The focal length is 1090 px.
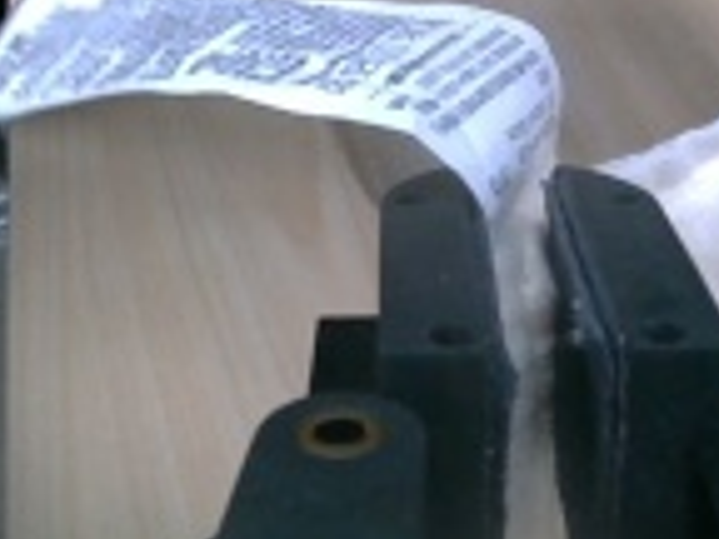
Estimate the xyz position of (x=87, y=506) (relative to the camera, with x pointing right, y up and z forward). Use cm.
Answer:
(-5.1, -4.5, 21.2)

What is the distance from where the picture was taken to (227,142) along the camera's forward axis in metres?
0.27

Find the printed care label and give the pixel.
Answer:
[257, 62]

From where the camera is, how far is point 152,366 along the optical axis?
229mm

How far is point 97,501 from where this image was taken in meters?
0.21

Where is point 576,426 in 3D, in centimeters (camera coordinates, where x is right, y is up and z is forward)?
(1.8, -1.3, 9.0)

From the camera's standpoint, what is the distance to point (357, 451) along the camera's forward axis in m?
0.07

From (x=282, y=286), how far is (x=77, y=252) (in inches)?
2.20

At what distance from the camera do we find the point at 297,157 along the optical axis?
256 millimetres

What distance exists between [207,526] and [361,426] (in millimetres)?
137

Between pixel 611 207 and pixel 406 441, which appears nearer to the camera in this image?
pixel 406 441

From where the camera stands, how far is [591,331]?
0.08 meters

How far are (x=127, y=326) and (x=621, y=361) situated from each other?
175 millimetres

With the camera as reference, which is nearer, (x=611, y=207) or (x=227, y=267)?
(x=611, y=207)

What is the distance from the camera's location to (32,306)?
25.0 centimetres

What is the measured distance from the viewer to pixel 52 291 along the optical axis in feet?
0.82
